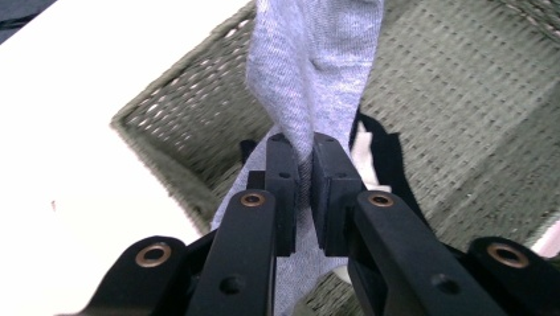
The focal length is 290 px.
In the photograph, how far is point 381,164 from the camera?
0.269 meters

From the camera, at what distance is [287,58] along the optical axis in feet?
0.317

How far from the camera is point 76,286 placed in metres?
0.289

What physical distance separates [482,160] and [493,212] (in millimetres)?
50

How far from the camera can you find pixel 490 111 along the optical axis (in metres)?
0.292

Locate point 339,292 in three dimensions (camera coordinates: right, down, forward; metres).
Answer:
(0.055, 0.125, 0.265)

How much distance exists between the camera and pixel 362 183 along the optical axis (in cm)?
8.6

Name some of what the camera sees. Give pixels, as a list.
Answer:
- fabric [311,72]

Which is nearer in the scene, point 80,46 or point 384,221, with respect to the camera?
point 384,221

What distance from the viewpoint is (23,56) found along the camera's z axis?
0.352 metres

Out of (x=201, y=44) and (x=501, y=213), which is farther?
(x=501, y=213)

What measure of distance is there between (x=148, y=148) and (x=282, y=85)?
145mm

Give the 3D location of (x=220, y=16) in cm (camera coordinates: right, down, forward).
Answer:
(-7.1, -17.0, 34.3)

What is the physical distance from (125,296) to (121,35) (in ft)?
1.257

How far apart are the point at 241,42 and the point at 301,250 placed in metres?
0.176

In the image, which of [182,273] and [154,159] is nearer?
[182,273]

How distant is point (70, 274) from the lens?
291 mm

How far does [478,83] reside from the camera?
0.981 feet
